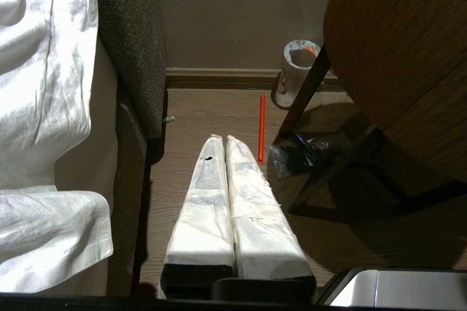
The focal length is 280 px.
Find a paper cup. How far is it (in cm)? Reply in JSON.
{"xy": [294, 74], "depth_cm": 70.9}
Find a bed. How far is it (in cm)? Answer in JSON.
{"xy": [6, 129], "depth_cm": 16.9}
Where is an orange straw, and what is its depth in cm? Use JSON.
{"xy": [261, 127], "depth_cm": 82.7}
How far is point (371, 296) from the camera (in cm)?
40.5
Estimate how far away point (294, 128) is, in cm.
81.9
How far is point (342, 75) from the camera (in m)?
0.329
